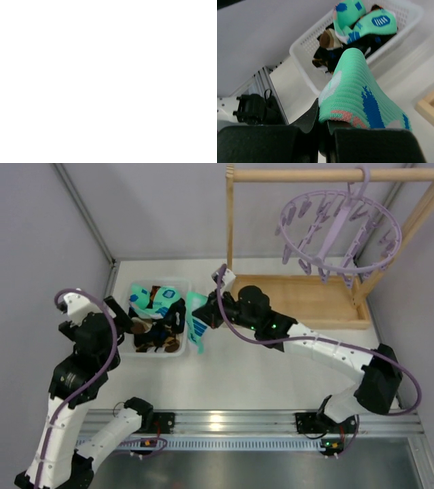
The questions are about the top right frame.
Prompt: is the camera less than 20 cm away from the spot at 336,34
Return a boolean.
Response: False

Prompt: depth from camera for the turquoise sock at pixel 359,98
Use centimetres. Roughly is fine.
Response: 9 cm or so.

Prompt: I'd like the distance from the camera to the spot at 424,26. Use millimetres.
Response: Close to 410 mm.

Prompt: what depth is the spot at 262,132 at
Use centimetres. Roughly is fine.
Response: Approximately 3 cm.

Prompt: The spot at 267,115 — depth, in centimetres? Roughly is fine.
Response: Its depth is about 44 cm.

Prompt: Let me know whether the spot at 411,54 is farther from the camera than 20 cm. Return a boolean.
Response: True

